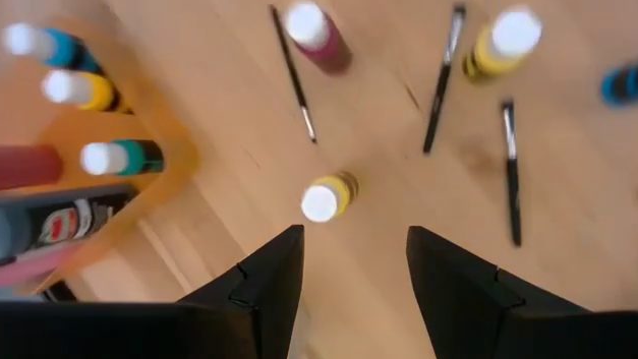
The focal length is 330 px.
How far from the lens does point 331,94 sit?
32.4 cm

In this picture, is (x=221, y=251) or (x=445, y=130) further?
(x=221, y=251)

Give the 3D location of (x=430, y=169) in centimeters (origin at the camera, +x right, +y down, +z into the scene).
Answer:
(10.5, -1.0, 30.8)

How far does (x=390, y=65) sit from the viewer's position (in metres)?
0.31

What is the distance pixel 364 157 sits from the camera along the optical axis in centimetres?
32.2

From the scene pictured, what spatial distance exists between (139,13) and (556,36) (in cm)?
41.3

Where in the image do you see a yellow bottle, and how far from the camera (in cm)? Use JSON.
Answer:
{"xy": [329, 195], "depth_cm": 23.2}

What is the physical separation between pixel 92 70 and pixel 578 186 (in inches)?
17.97

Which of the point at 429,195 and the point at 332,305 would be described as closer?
the point at 429,195

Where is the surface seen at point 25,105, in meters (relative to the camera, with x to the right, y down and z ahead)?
(-0.368, -0.093, 0.417)

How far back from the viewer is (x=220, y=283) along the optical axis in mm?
66

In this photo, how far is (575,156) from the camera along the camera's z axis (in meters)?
0.28

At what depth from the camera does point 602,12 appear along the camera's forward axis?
26.3 cm

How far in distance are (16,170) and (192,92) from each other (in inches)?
8.41

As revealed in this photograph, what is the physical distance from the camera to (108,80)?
311 mm

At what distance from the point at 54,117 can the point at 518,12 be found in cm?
49.5

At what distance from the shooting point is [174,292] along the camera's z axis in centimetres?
39.3
